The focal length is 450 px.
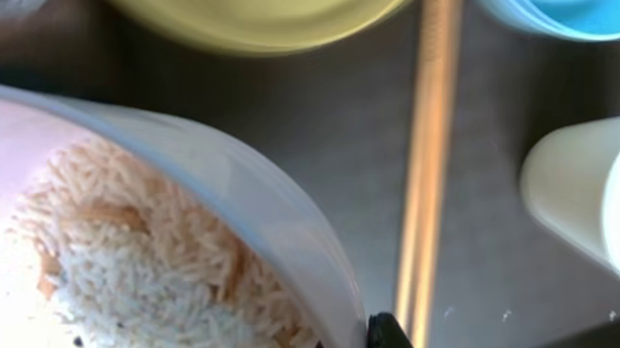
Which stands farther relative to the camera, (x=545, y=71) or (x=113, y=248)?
(x=545, y=71)

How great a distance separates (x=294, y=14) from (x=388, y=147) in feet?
0.266

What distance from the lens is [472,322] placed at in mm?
246

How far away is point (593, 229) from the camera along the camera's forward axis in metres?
0.159

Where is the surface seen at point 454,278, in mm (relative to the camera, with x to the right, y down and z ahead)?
(81, 59, 242)

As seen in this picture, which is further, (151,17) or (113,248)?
(151,17)

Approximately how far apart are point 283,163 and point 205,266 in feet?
0.435

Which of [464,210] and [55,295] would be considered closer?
[55,295]

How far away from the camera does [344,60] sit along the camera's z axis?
0.225 metres

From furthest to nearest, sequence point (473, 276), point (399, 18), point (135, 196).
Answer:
1. point (473, 276)
2. point (399, 18)
3. point (135, 196)

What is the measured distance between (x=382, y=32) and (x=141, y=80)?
4.71 inches

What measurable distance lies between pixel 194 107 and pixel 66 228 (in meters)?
0.130

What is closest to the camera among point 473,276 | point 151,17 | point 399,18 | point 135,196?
point 135,196

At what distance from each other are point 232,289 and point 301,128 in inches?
5.44

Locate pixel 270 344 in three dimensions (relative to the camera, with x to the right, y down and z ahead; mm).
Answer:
(-8, 38, 99)

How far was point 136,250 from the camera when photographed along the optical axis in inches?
4.03

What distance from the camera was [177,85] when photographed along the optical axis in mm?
224

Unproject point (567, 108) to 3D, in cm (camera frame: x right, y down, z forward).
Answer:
(14.2, -3.6, 23.2)

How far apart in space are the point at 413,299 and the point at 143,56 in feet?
0.609

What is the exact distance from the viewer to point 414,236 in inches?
9.31

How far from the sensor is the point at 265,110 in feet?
0.745

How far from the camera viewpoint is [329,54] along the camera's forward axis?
22.5cm

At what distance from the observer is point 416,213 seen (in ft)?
0.772
